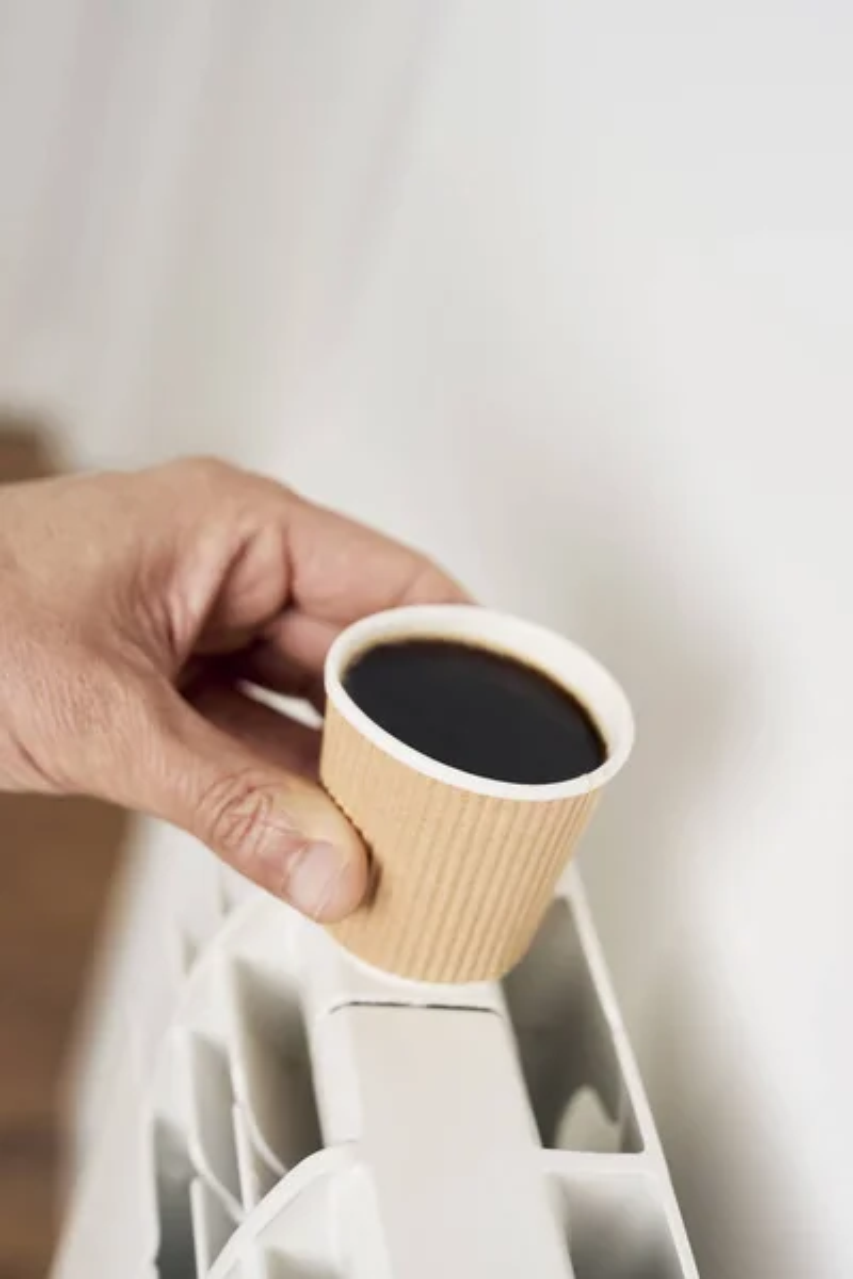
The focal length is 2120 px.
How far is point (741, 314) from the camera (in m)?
0.45
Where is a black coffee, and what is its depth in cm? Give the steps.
Location: (476, 710)
Edge pixels: (350, 668), (606, 755)
Size in pixels = √((606 − 350)² + (755 − 668)²) = 270 px
True size ≈ 5.4 cm
Distance from the camera = focal length × true size ÷ size in pixels = 2120 × 5.4 ÷ 270 = 42.4 cm
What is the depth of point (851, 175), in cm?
41.1
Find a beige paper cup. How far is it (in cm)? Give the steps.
Location: (453, 815)
Edge pixels: (436, 981), (487, 610)
Size in pixels = √((487 − 436)² + (981 − 610)²) = 374 px
True size ≈ 7.4 cm
Distance from the camera = focal length × true size ÷ size in pixels = 2120 × 7.4 ÷ 374 = 41.9 cm
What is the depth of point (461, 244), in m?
0.62
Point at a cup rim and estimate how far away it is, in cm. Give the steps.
Location: (508, 644)
Edge pixels: (331, 646), (632, 730)
Size in pixels = √((632 − 331)² + (730 − 646)²) = 313 px
True size ≈ 6.5 cm
Distance from the camera = focal length × true size ÷ size in pixels = 2120 × 6.5 ÷ 313 = 44.0 cm
